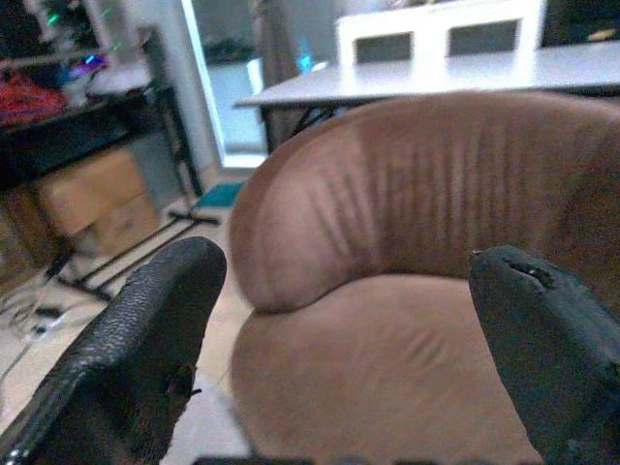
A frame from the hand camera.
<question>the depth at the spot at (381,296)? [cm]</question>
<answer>The spot at (381,296) sits about 83.0 centimeters away.</answer>
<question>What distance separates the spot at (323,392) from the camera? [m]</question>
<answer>The camera is 0.624 meters from the spot at (323,392).</answer>
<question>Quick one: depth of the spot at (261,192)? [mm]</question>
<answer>Maybe 799 millimeters.</answer>
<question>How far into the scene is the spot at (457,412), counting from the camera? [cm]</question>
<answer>Close to 56.3 centimeters.</answer>
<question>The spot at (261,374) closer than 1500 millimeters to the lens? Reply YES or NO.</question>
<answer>YES</answer>
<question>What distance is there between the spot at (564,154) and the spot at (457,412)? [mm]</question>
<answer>Approximately 495 millimeters.</answer>
